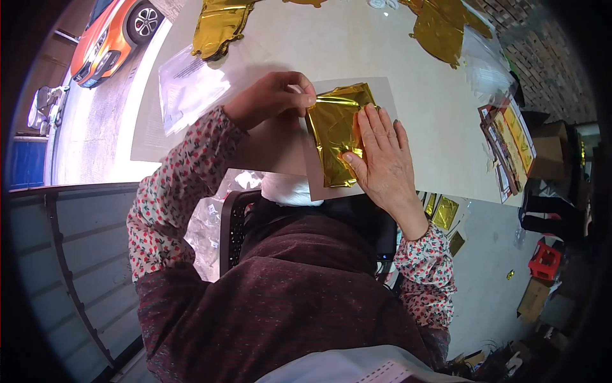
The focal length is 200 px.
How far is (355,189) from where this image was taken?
297mm

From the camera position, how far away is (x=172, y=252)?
20.2 cm

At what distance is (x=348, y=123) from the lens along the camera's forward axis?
284mm

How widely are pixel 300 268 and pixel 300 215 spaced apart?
19.7 centimetres

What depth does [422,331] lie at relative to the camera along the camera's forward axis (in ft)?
0.629

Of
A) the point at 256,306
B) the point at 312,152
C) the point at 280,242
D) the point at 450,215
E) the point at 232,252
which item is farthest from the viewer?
the point at 450,215

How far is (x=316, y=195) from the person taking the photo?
11.81 inches

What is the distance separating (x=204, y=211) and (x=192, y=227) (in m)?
0.171

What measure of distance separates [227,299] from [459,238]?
40.80 inches

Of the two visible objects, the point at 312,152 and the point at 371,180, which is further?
the point at 312,152

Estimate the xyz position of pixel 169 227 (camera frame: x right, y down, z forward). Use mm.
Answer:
(-199, 52, 223)

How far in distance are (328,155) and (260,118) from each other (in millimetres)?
108

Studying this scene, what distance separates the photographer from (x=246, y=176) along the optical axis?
1.105 metres

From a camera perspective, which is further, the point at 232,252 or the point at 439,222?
the point at 439,222

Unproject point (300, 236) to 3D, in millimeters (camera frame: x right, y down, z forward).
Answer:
(-17, 91, 383)

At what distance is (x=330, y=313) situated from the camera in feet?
0.724

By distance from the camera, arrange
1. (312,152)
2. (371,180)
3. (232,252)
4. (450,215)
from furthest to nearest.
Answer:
(450,215), (232,252), (312,152), (371,180)

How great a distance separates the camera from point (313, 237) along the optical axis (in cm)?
38.1

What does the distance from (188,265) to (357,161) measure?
11.01 inches

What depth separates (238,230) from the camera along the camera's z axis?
1.611 ft

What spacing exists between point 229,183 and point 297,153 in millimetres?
958

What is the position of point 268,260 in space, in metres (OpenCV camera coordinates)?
(-0.064, 0.110, 0.289)

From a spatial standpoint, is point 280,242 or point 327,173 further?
point 280,242
